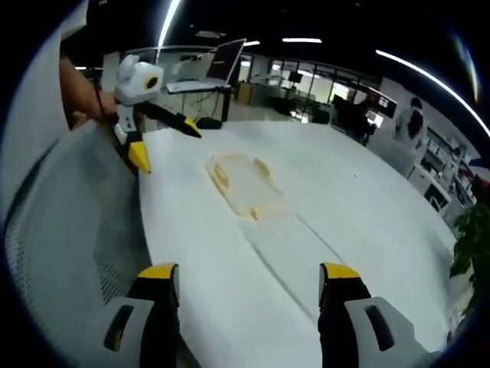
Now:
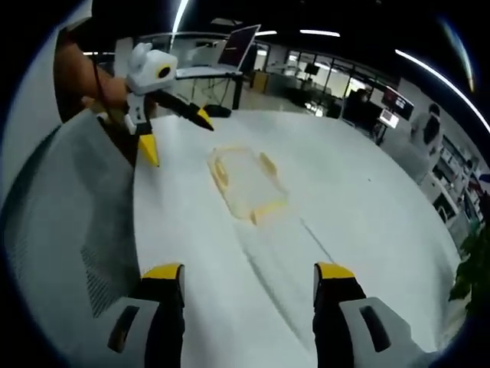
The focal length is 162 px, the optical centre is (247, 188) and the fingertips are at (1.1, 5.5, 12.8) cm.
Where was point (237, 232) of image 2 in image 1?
[241, 227]
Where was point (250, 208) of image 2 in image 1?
[250, 207]
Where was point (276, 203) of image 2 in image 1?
[272, 201]
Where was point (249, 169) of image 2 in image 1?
[246, 172]
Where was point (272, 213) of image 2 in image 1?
[271, 210]
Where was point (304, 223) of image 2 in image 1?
[302, 219]
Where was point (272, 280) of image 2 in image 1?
[279, 268]
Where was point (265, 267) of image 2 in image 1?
[270, 256]
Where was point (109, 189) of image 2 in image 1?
[115, 196]
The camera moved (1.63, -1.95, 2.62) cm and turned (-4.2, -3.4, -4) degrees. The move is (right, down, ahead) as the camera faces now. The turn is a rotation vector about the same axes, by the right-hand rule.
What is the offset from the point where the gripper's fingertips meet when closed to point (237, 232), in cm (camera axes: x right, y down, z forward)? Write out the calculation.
In image 1: (241, 227)
Lens distortion: small
With the camera's turn undone = (241, 227) rotated by (4.2, 3.4, 4) degrees = (248, 214)
Shift in y = 214 - 232 = -18 px
Pixels from centre = 214 - 188 = 26 px
Depth = (focal length · move down - pixels from centre · move ahead) / shift = (162 · (-1.95) - 26 · 2.62) / (-18) = (-315.9 - 68.12) / (-18) = -384.02 / (-18) = 21.3 cm
Right of the camera ≈ -1.3 cm
Down from the camera ≈ 6.0 cm
From the fingertips = (right, down, depth) - fingertips = (-1.3, 6.0, 21.3) - (1.1, 5.5, 12.8) = (-2.4, 0.5, 8.5) cm
Between the fingers? no
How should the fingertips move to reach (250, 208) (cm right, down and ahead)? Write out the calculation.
In image 1: (250, 207)
Lens distortion: too large to triangulate
Depth by eye ≈ 25.5 cm
Right of the camera ≈ 0.5 cm
Down from the camera ≈ 3.3 cm
From the fingertips = (right, down, depth) - fingertips = (0.5, 3.3, 25.5) - (1.1, 5.5, 12.8) = (-0.6, -2.2, 12.7) cm
Between the fingers? no
